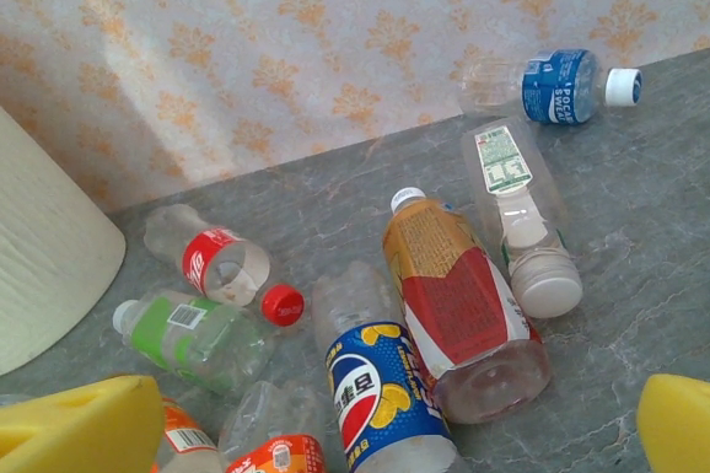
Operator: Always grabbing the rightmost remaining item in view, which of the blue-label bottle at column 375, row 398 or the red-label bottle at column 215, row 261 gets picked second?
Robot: The red-label bottle.
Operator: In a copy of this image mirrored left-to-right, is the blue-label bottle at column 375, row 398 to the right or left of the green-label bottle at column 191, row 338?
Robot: Left.
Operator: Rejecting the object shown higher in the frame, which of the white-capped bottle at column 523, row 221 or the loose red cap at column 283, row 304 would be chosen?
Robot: The loose red cap.
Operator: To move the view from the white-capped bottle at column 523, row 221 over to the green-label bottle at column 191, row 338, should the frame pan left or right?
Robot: Left.
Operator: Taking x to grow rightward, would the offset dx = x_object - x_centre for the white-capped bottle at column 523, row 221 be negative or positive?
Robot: Positive.
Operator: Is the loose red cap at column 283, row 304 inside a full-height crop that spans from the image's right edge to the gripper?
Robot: No.
